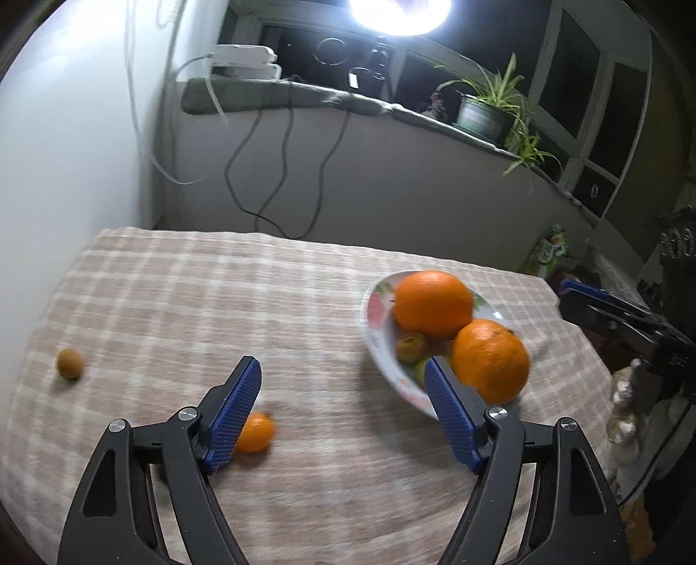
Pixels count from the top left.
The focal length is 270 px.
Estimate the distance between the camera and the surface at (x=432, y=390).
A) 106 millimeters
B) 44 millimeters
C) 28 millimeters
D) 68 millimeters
A
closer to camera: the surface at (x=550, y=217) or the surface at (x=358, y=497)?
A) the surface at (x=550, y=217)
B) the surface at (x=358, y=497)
B
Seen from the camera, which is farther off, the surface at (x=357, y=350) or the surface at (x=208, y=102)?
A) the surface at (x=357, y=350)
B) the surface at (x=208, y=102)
B
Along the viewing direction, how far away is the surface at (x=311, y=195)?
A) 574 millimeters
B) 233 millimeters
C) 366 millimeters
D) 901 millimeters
A
